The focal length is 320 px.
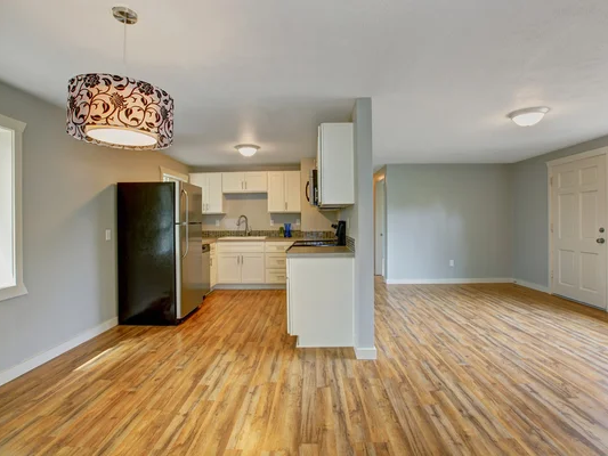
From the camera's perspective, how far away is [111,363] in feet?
8.94

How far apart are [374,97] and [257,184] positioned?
341 centimetres

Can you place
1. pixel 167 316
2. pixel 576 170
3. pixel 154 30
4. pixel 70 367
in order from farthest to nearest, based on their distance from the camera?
pixel 576 170 → pixel 167 316 → pixel 70 367 → pixel 154 30

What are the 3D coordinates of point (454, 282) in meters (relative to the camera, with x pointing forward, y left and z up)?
(6.11, -2.89, -1.04)

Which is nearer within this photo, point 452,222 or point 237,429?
point 237,429

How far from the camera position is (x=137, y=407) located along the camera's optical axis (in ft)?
6.76

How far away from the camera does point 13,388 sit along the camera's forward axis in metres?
2.31

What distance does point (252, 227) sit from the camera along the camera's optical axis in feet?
20.5

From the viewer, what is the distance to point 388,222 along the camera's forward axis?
20.0 feet

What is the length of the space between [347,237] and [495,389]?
1.94 m

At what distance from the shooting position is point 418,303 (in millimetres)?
4638

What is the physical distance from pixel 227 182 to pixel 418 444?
16.8 ft

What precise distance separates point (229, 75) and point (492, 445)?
2.86 m

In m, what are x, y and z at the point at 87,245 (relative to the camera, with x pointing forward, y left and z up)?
(3.33, 2.28, -0.19)

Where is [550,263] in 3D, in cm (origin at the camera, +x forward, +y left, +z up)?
(518, -400, -58)

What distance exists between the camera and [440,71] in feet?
7.73

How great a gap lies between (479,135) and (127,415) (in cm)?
467

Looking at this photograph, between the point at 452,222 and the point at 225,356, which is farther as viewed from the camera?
the point at 452,222

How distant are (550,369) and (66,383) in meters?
3.76

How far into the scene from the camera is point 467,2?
1601mm

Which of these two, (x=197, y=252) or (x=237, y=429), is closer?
(x=237, y=429)

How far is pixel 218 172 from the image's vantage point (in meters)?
6.08

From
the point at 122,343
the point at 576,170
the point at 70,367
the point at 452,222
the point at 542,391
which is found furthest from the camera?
the point at 452,222
